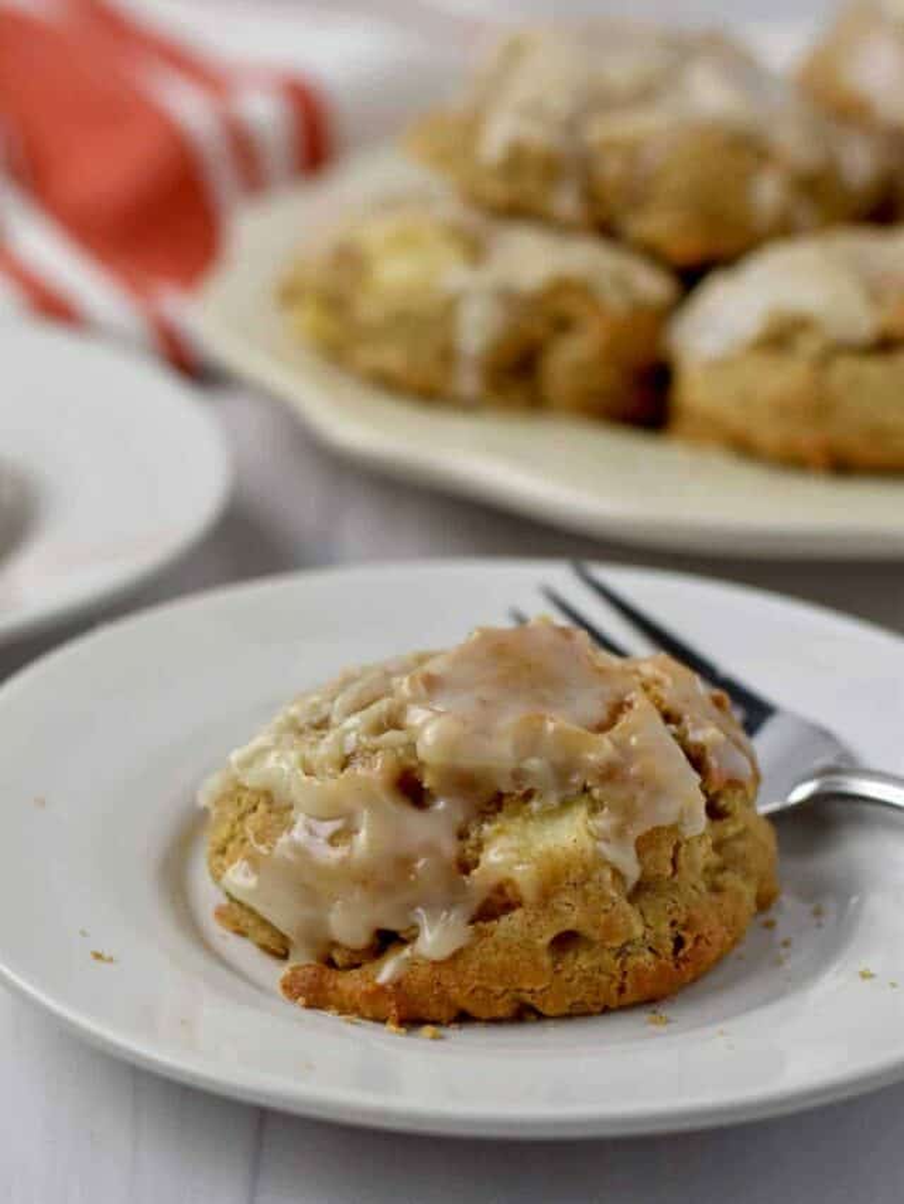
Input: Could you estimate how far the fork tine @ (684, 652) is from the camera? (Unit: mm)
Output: 541 millimetres.
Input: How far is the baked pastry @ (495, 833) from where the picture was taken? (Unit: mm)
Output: 448 millimetres.
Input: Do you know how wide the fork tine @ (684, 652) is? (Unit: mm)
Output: 3 millimetres.
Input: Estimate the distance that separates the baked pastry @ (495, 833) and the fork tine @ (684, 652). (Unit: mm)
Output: 103 millimetres.
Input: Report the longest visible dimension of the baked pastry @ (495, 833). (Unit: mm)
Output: 84 millimetres.
